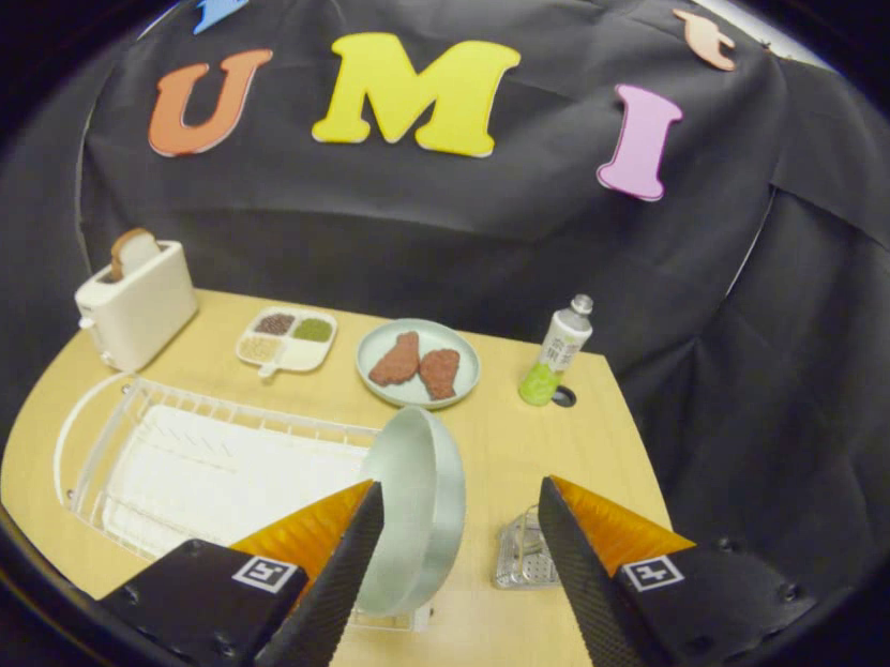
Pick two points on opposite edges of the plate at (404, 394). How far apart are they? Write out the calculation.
True span ~ 20.4 cm
Edges: (357, 356), (478, 370)
Span in the image = sqrt((478 - 357)**2 + (370 - 356)**2) = 122 px
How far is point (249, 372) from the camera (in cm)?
47.8
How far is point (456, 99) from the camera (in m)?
0.446
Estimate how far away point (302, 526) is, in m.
0.095
